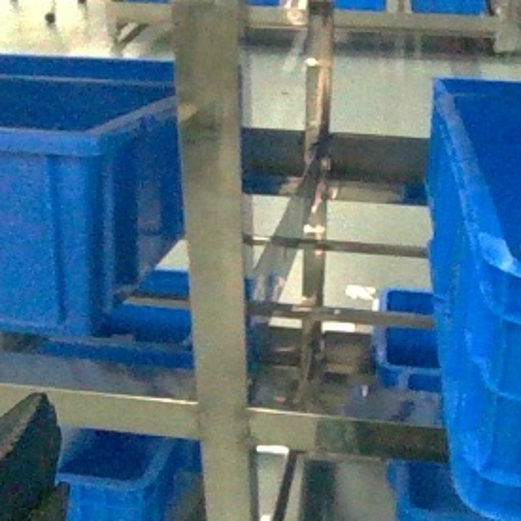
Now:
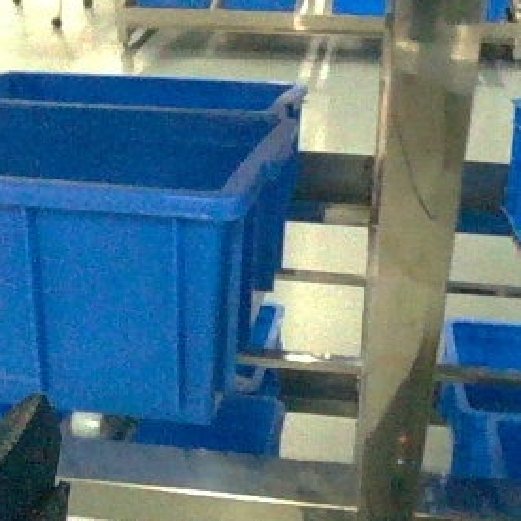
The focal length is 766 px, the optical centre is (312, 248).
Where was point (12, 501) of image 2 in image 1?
on the gripper
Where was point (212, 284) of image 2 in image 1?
[81, 212]
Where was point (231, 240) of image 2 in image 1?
[99, 175]
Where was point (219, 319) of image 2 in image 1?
[93, 245]
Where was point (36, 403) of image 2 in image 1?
on the gripper
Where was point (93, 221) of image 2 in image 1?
out of view
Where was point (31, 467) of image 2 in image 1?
on the gripper
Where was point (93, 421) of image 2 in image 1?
out of view
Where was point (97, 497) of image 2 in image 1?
out of view
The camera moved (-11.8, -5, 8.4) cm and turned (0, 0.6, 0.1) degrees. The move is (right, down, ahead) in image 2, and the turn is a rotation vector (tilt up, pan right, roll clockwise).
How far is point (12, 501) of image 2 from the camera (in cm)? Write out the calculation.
In image 1: it moves with the camera, so can't triangulate
Depth by eye: about 8.4 cm
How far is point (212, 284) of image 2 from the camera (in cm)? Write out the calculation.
In image 1: (81, 212)
Lens distortion: small
Without the rotation = (81, 212) rotated by (0, -0.6, -0.1) degrees = (72, 212)
Shift in x = 72 - 212 = -140 px
Pixels from centre = 72 - 312 = -240 px
Depth = (focal length * move right - pixels from centre * move ahead) / shift = (766 * (-11.8) - (-240) * 8.4) / (-140) = (-9038.8 - (-2016)) / (-140) = -7022.8 / (-140) = 50.2 cm
